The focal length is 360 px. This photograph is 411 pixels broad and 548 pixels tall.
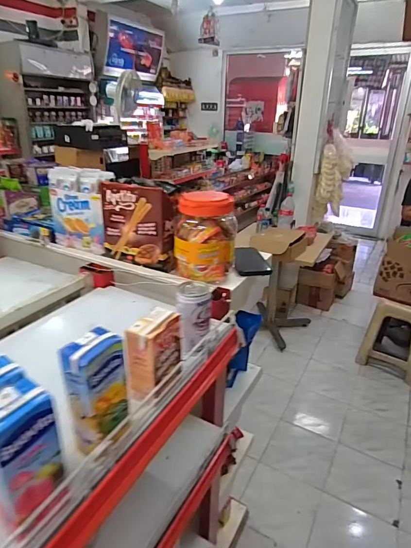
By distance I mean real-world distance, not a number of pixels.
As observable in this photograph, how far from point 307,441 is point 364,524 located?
471mm

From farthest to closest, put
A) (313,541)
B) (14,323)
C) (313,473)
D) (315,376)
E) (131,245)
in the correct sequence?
1. (315,376)
2. (313,473)
3. (313,541)
4. (131,245)
5. (14,323)

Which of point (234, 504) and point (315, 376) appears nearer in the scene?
point (234, 504)

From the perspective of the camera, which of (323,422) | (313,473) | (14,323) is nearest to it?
(14,323)

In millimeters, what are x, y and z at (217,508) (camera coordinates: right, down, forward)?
(32, 637, 986)

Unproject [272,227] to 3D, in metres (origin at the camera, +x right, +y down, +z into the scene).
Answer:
(0.469, -0.329, 2.555)

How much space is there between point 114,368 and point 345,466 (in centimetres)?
172.7

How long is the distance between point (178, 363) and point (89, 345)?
16.3cm

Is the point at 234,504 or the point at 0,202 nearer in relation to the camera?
the point at 0,202

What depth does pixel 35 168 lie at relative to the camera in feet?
3.652

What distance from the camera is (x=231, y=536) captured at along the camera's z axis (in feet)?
4.422

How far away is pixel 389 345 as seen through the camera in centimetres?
262.0

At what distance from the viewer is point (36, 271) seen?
821 mm

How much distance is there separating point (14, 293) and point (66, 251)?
0.200 m

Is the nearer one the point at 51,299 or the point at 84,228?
the point at 51,299

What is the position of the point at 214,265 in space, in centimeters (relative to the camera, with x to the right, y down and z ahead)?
(1.8, -1.7, 76.4)

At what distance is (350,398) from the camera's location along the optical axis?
2207 mm

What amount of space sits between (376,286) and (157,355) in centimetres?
231.2

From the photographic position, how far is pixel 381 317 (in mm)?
2342

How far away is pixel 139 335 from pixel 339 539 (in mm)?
1544

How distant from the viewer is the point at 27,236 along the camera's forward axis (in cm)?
98.4

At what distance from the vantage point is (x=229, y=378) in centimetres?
101.4

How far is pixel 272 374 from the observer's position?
95.05 inches
